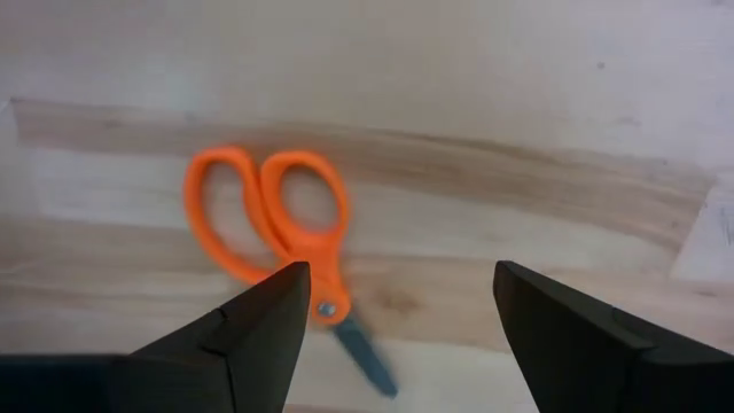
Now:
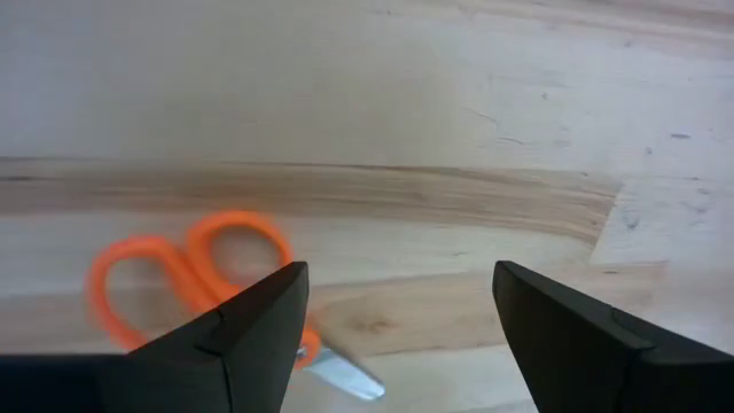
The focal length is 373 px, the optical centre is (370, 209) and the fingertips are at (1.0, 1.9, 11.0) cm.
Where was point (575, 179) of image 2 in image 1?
[648, 168]
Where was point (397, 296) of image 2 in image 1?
[426, 276]
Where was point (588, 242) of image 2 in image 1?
[669, 249]
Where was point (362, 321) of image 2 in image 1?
[390, 299]
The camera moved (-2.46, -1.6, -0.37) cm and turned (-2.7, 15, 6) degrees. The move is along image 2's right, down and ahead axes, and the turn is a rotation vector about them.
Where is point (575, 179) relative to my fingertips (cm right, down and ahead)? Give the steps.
Same point in image 1: (648, 168)
Lens distortion: small
Corrected for the turn = (648, 168) rotated by (2.7, -15, -6) degrees = (514, 136)
Parallax in x = 514 - 575 = -61 px
Pixels from centre = 514 - 370 = 144 px
Depth = (focal length × move right - pixels from centre × move ahead) / parallax = (373 × (-2.46) - 144 × (-0.37)) / (-61) = (-917.58 - (-53.28)) / (-61) = -864.3 / (-61) = 14.2 cm
Right of the camera = (x - centre x) × depth / focal length = (575 - 370) × 14.2 / 373 = 7.8 cm
Down from the camera = (y - centre y) × depth / focal length = (179 - 209) × 14.2 / 373 = -1.1 cm
From the fingertips = (right, down, depth) - fingertips = (7.8, -1.1, 14.2) - (1.0, 1.9, 11.0) = (6.8, -3.0, 3.2) cm
Between the fingers? no
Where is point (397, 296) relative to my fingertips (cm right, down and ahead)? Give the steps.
Same point in image 1: (426, 276)
Lens distortion: small
Corrected for the turn = (426, 276) rotated by (2.7, -15, -6) degrees = (334, 257)
Parallax in x = 334 - 397 = -63 px
Pixels from centre = 334 - 370 = -36 px
Depth = (focal length × move right - pixels from centre × move ahead) / parallax = (373 × (-2.46) - (-36) × (-0.37)) / (-63) = (-917.58 - 13.32) / (-63) = -930.9 / (-63) = 14.8 cm
Right of the camera = (x - centre x) × depth / focal length = (397 - 370) × 14.8 / 373 = 1.1 cm
Down from the camera = (y - centre y) × depth / focal length = (296 - 209) × 14.8 / 373 = 3.5 cm
From the fingertips = (right, down, depth) - fingertips = (1.1, 3.5, 14.8) - (1.0, 1.9, 11.0) = (0.1, 1.6, 3.8) cm
Between the fingers? no
